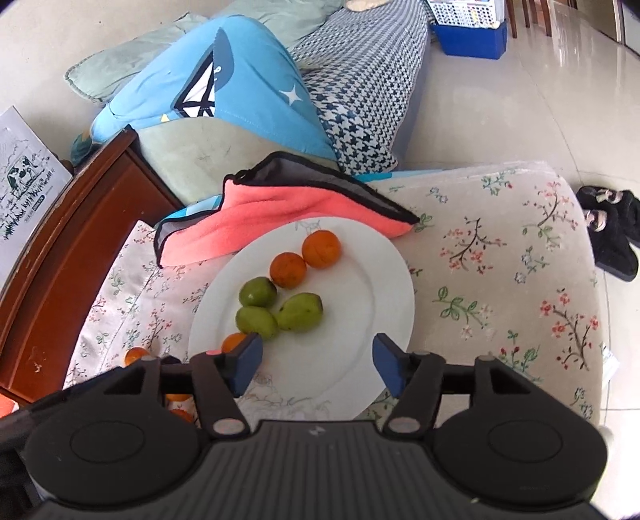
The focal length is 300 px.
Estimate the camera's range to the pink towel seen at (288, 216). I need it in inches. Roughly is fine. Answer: 12 in
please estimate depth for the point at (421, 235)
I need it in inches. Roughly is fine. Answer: 10 in
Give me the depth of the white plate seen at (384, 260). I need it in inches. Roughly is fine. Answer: 9 in
